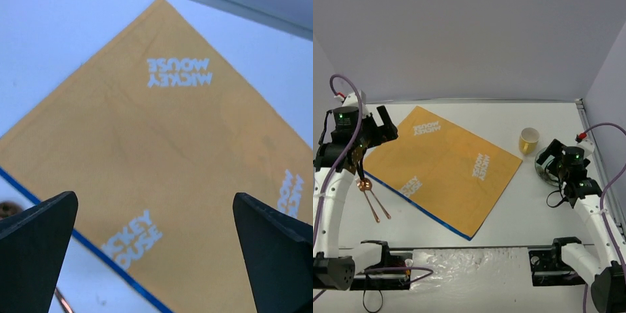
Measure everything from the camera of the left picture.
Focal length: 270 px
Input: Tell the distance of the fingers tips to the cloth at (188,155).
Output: Roughly 12.4 inches.
